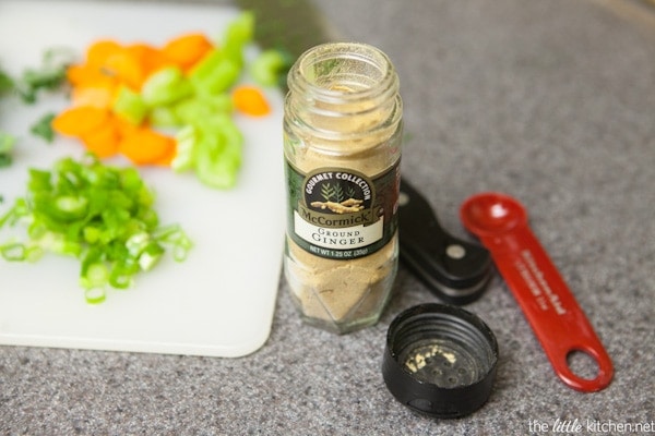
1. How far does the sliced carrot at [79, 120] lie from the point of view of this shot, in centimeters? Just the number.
52.8
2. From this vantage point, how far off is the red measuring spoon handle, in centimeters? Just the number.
46.0
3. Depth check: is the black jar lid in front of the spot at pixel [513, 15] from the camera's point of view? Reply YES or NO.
YES
